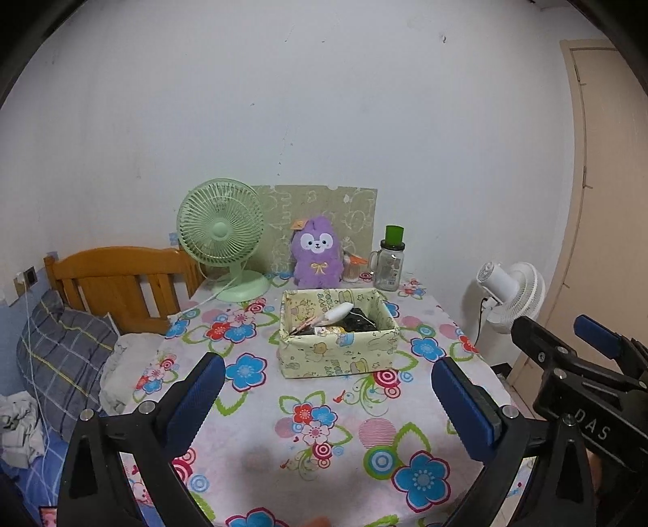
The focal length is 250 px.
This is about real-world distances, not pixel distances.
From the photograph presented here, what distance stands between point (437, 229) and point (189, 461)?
92.6 centimetres

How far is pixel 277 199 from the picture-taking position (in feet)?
2.359

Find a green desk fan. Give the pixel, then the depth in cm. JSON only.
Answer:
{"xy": [221, 239], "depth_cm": 52.3}

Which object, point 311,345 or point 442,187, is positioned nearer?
point 311,345

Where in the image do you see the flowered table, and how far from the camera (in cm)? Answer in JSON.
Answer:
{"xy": [324, 438], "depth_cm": 31.3}

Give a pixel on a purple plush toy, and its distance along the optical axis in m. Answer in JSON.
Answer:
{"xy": [316, 258], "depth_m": 0.688}

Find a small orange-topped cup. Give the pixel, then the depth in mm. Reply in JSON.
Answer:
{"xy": [351, 270], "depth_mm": 761}

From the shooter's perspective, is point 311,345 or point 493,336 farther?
point 493,336

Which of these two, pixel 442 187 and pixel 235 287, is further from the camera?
pixel 442 187

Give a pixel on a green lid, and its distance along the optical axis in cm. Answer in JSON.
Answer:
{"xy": [394, 234], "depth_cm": 66.9}

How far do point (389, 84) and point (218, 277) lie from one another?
836mm

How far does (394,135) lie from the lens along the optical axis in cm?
65.5

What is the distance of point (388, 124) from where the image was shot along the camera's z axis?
0.638 m

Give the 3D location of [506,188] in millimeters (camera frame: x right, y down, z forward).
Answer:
(713, -377, 749)

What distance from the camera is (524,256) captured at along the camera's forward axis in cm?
89.3

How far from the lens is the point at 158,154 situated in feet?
1.930

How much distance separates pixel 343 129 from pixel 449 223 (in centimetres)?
48.9

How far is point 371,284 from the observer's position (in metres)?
0.764

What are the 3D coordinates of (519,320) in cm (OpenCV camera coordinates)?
(12.1, 2.3, 12.1)

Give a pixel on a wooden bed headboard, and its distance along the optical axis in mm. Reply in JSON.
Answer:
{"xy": [118, 280], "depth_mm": 716}

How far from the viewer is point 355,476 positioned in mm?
257

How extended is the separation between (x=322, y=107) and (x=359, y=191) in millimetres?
290

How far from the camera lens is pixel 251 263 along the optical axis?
80.0cm
